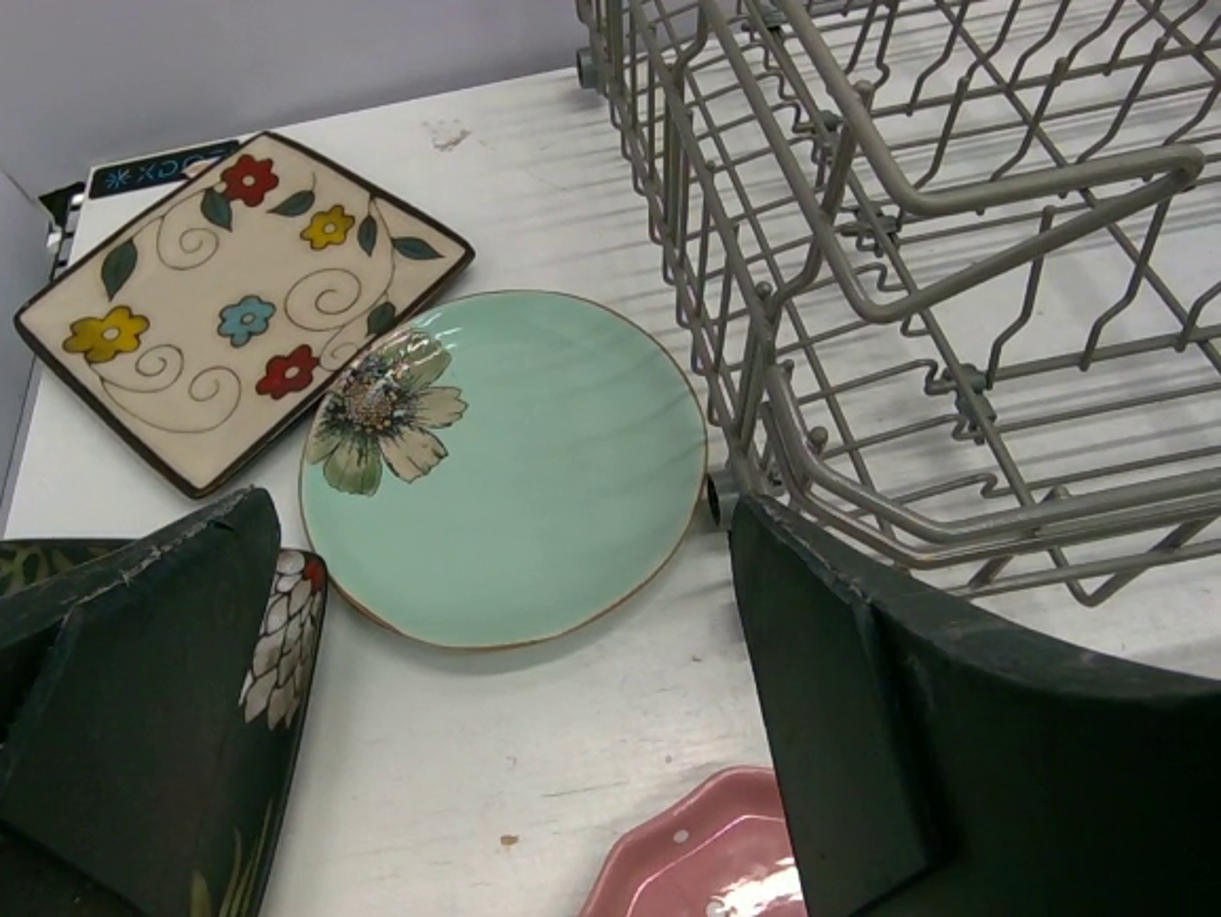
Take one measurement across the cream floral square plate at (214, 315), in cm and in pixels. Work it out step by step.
Actual size ≈ 21.5 cm
Edges: (100, 415), (362, 182)
Size in pixels = √((362 − 100)² + (415 − 182)²) = 351 px
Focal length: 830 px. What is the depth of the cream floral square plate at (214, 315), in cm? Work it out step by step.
Distance from the camera = focal length × actual size ÷ size in pixels = 830 × 21.5 ÷ 351 = 50.8 cm
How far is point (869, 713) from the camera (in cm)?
8.7
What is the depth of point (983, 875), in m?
0.07
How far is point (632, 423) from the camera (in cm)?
41.3
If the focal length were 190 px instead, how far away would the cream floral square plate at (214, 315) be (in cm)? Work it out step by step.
Distance from the camera = focal length × actual size ÷ size in pixels = 190 × 21.5 ÷ 351 = 11.6 cm
